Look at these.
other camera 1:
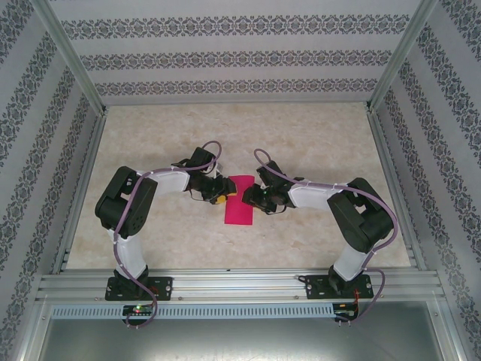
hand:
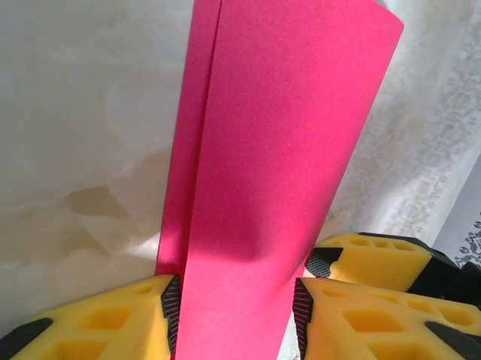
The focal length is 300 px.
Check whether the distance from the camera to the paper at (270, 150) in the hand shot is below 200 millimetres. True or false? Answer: true
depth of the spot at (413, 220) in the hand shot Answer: I'd estimate 323 millimetres.
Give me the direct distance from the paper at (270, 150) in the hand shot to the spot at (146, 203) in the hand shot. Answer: approx 45 millimetres
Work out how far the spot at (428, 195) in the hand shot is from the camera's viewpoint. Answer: Approximately 327 millimetres.
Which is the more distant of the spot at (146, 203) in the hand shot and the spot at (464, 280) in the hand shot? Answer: It would be the spot at (464, 280) in the hand shot.
